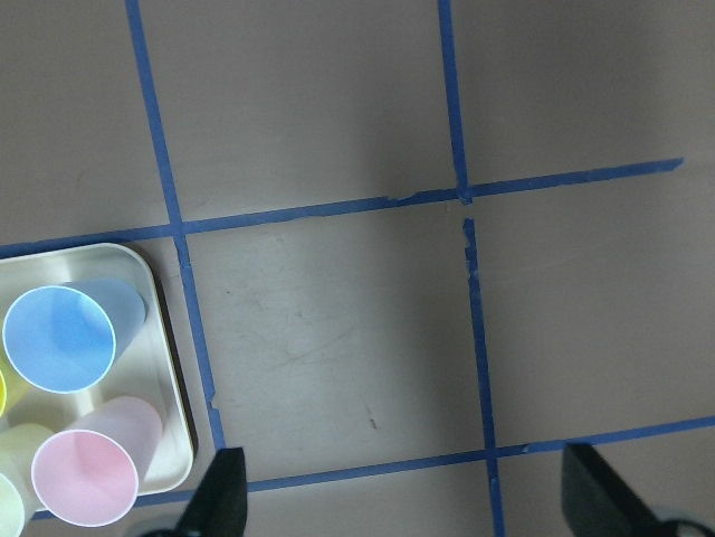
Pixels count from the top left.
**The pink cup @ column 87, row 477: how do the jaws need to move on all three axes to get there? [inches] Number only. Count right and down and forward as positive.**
(-8.5, 4.7, 8.2)

